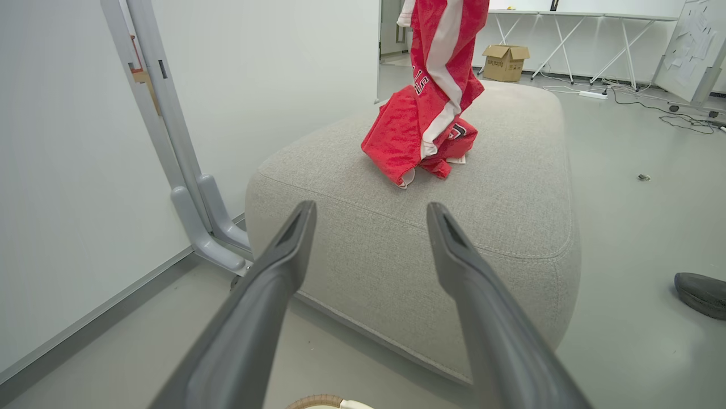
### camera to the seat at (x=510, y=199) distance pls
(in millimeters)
379 mm

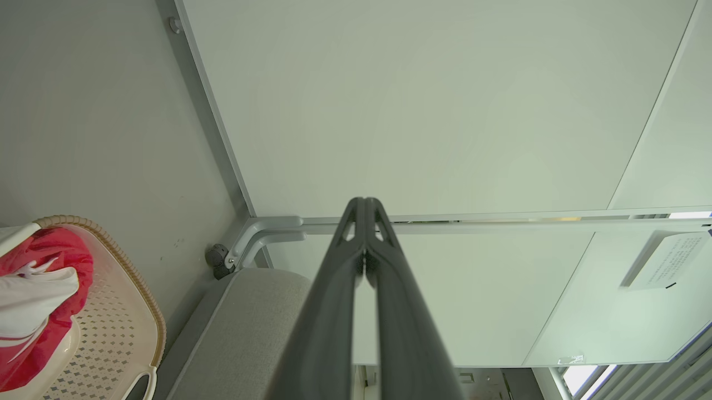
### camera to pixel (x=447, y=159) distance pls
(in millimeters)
775 mm

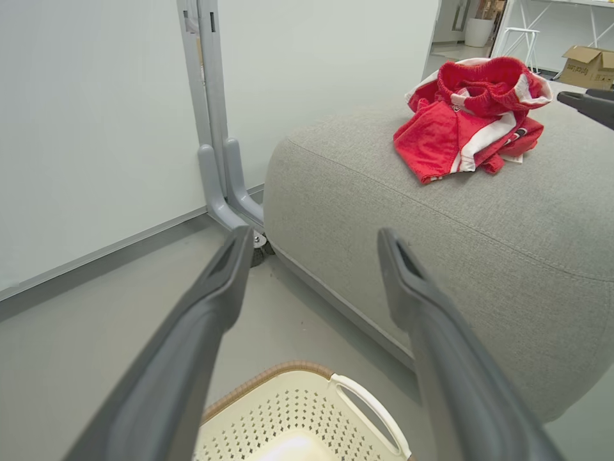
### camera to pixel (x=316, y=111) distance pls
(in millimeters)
941 mm

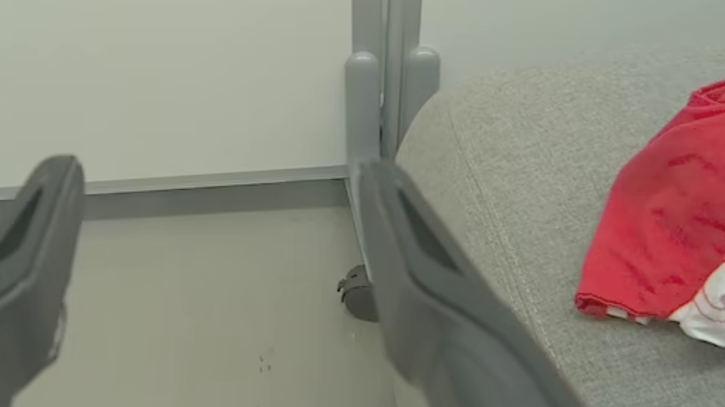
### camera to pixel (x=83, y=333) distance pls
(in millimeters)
772 mm

